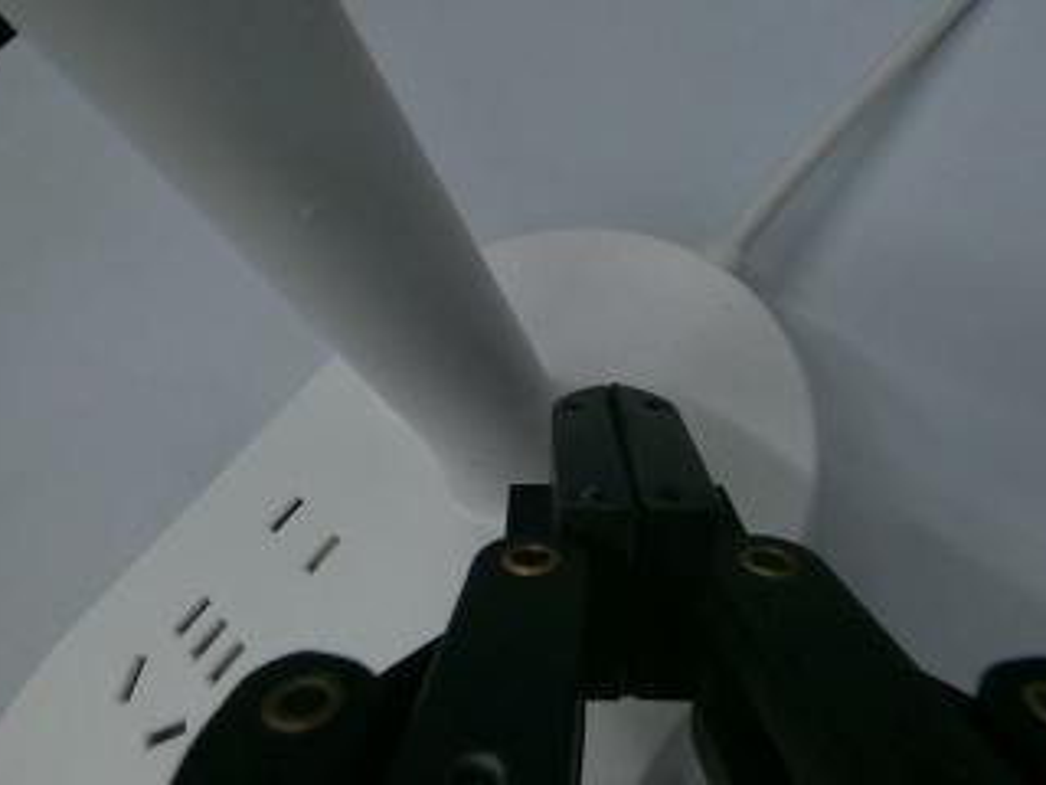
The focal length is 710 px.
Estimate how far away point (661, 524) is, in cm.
7.2
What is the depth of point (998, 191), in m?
0.156
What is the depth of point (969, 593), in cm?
12.1
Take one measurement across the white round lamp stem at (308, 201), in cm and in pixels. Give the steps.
Actual size ≈ 2.0 cm
Opposite edges: (250, 257), (400, 116)
Size in the image = √((400 − 250)² + (257 − 116)²) = 206 px
